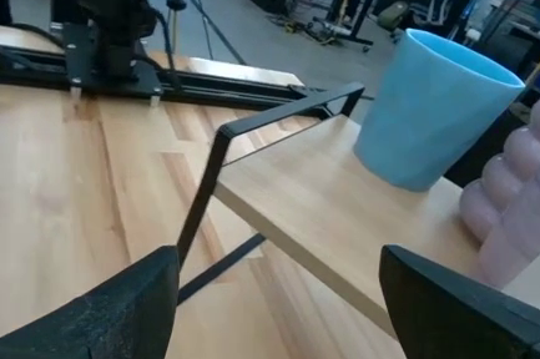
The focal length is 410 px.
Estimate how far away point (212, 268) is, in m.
0.383
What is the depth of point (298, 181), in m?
0.272
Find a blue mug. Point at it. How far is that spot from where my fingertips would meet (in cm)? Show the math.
Where the fingertips would meet: at (285, 259), depth: about 10.9 cm
Blue mug: at (447, 89), depth: about 26.2 cm
Forward = object depth - fingertip depth = 26.2 - 10.9 = 15.3 cm
Right of the fingertips: about 12.0 cm
Down from the fingertips: about -8.5 cm
Straight-line distance = sqrt(forward^2 + right^2 + down^2) = sqrt(15.3^2 + 12.0^2 + (-8.5)^2) = 21.2 cm
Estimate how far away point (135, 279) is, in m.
0.082
